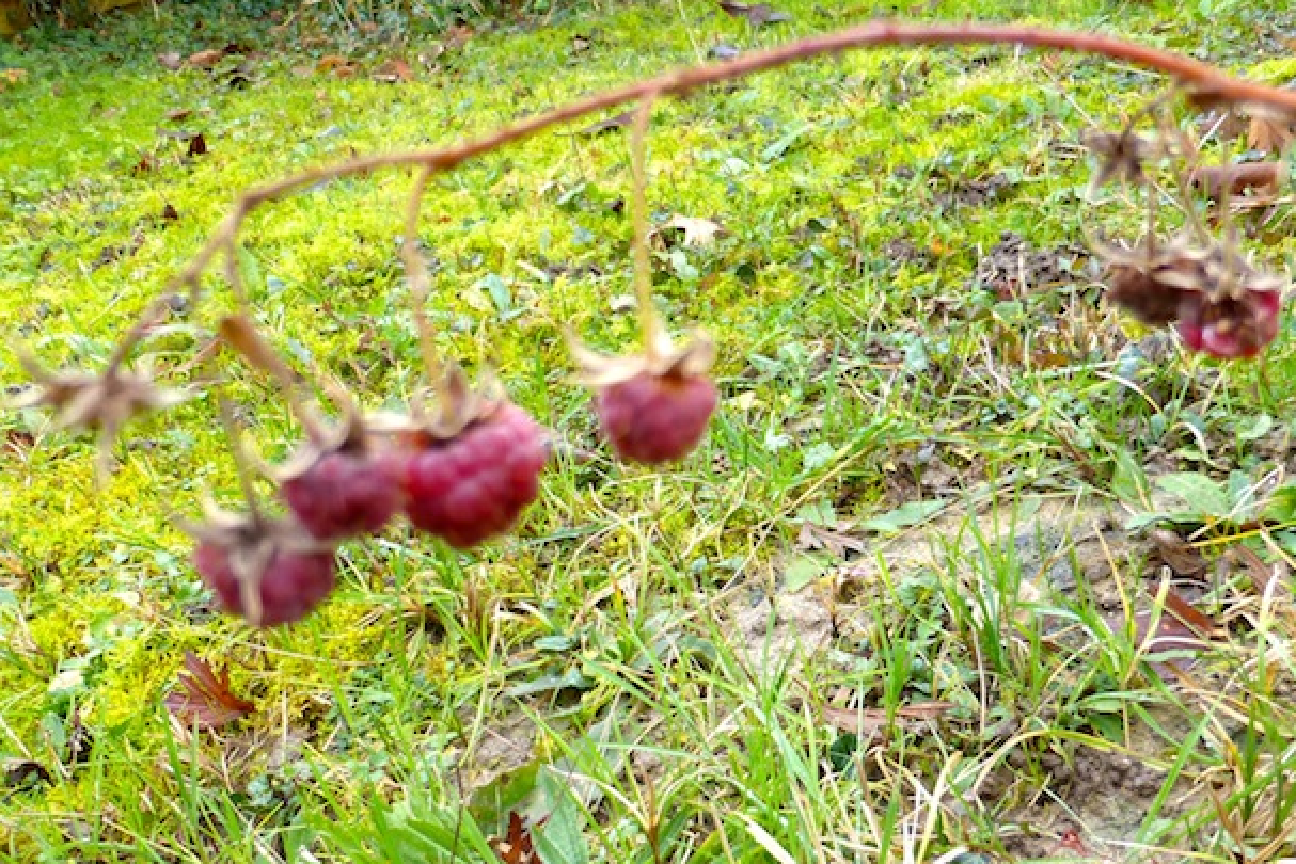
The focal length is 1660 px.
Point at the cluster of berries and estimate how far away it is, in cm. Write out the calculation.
Pixel: (436, 478)
Opposite edges: (199, 570), (707, 374)
Apparent size = √((707 − 199)² + (570 − 374)²) = 544 px
Actual size ≈ 6.2 cm
Depth = focal length × actual size / apparent size = 1660 × 6.2 / 544 = 18.9 cm
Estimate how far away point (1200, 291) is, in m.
0.207
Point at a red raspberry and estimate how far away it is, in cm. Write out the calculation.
Pixel: (477, 478)
Opposite edges: (411, 523), (543, 429)
Apparent size = √((543 − 411)² + (523 − 429)²) = 162 px
Actual size ≈ 1.8 cm
Depth = focal length × actual size / apparent size = 1660 × 1.8 / 162 = 18.4 cm
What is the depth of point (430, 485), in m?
0.188
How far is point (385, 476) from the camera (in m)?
0.188
